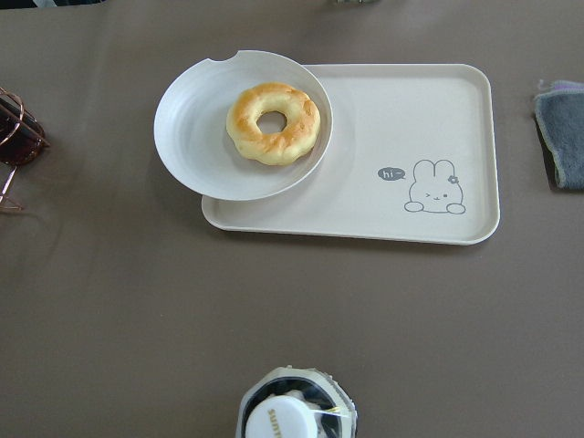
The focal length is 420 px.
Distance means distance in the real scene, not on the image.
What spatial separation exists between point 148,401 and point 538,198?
430 mm

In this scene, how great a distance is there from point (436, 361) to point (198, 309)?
23.2 centimetres

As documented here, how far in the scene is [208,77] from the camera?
505 millimetres

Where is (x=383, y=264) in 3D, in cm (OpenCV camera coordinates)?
(9.0, 4.6, 41.9)

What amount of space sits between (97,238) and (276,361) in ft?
0.81

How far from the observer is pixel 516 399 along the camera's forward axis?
357 millimetres

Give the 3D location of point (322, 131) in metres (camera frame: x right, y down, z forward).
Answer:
(0.033, -0.096, 0.471)

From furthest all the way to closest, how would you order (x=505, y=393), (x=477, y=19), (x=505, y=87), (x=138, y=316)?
(x=477, y=19) > (x=505, y=87) > (x=138, y=316) > (x=505, y=393)

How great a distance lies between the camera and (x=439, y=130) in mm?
466

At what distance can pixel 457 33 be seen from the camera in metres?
0.52

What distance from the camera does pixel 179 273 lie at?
1.461 ft

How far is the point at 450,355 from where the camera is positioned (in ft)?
1.24

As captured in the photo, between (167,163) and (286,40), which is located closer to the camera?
(167,163)

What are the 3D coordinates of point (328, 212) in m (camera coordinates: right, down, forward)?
(0.037, -0.006, 0.447)

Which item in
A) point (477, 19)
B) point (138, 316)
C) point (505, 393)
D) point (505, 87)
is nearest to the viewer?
point (505, 393)

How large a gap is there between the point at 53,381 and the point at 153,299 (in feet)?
0.41

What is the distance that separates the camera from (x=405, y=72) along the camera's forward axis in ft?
1.64

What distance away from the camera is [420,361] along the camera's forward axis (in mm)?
379

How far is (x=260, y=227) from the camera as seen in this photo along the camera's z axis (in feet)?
1.47

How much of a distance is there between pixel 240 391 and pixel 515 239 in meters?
0.30

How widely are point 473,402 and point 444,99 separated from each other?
1.040 feet

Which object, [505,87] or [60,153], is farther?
[60,153]

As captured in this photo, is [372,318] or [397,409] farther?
[372,318]
